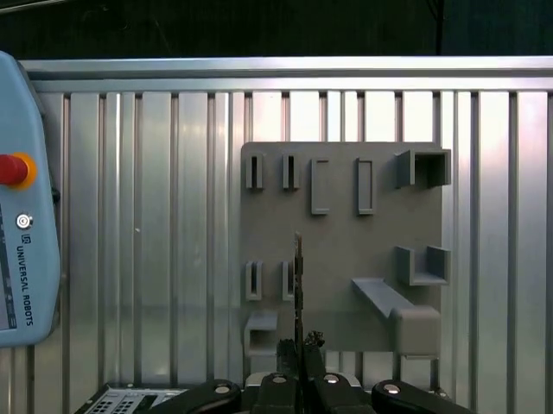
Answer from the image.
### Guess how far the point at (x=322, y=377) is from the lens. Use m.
~0.116 meters

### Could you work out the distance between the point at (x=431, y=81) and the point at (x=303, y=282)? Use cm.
~24.9 centimeters

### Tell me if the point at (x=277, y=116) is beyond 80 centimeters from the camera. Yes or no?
no

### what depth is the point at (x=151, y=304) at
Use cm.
~36.4 centimeters

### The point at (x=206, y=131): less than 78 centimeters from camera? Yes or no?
yes

